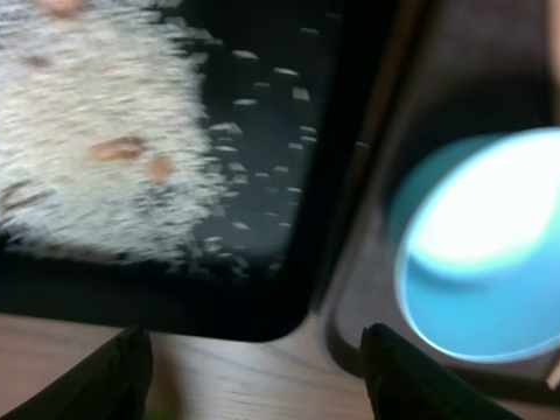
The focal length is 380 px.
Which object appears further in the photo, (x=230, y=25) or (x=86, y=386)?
(x=230, y=25)

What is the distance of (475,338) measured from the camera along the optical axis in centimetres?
21.4

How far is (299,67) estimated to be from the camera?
183mm

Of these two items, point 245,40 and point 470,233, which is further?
point 470,233

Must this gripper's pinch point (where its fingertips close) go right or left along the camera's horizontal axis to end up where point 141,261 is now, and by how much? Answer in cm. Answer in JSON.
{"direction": "left", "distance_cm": 7.0}

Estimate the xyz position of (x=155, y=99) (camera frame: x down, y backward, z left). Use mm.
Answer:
(-52, -176, 59)

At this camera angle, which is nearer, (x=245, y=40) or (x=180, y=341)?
(x=245, y=40)

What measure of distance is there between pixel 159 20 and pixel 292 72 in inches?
2.57

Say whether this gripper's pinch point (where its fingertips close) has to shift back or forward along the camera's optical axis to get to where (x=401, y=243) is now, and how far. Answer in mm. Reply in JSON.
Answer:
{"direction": "forward", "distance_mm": 86}

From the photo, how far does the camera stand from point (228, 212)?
20.5 cm

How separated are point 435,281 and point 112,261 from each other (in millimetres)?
190

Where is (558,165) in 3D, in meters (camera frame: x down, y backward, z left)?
(-0.023, -0.206, -0.145)

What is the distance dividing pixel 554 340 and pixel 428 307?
0.06 m

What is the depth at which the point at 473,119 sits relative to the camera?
206 mm

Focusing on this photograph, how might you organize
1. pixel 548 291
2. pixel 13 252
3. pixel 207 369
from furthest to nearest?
1. pixel 207 369
2. pixel 548 291
3. pixel 13 252

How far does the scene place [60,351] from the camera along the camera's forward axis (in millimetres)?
226

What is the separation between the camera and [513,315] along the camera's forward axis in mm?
224

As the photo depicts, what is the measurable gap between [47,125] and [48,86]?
1.8cm

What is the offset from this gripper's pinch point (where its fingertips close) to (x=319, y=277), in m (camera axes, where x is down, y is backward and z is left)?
(-0.002, -0.089, -0.026)

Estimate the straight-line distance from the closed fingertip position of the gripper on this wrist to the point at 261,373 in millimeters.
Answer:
179

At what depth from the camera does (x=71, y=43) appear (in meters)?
0.16

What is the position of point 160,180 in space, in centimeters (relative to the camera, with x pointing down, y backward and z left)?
(-1.5, -19.2, 6.2)

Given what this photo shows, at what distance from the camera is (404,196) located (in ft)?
0.66

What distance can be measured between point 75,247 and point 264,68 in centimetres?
13.8

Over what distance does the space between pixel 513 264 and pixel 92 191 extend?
9.66 inches

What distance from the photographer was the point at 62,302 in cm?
17.8

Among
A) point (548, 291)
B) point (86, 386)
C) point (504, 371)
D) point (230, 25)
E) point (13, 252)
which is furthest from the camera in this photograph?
point (504, 371)
